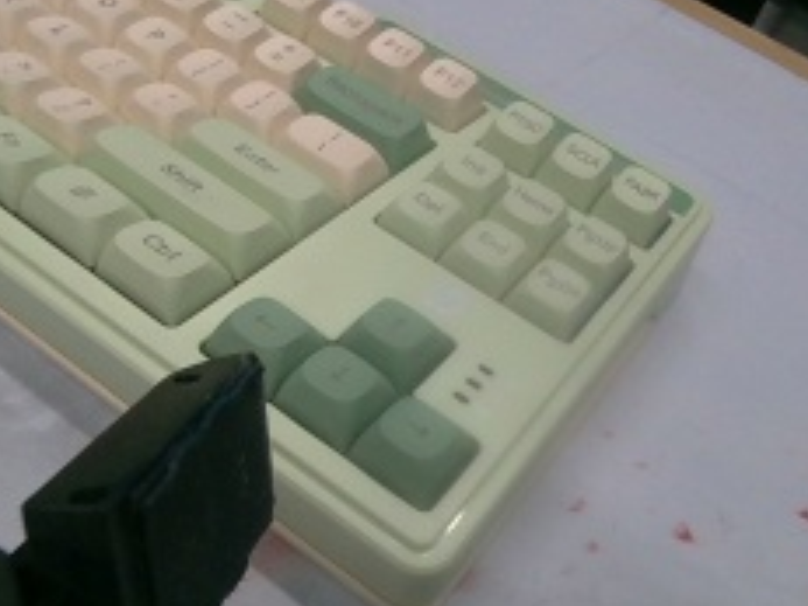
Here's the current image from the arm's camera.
> Would the Ctrl key located at (159, 267) be right of centre in a horizontally flipped copy of this image?
yes
> Which half of the photo, left or right, would you crop off to get rid of the Ctrl key located at (159, 267)?
left
